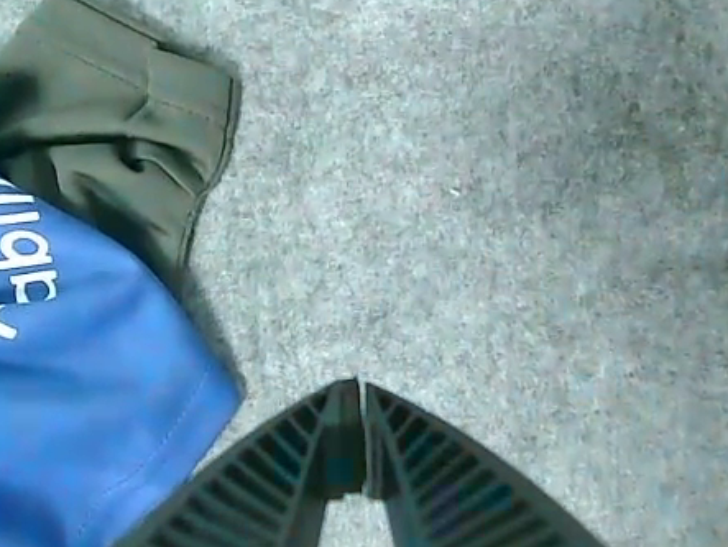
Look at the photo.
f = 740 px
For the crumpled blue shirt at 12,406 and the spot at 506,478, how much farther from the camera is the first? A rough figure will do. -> 12 cm
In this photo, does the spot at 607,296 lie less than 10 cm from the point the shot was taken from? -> no
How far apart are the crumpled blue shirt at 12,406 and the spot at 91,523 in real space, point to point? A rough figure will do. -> 5 cm
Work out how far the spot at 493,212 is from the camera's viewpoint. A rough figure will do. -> 24 cm
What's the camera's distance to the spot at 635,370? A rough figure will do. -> 24 cm
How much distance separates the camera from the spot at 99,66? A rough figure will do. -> 25 cm
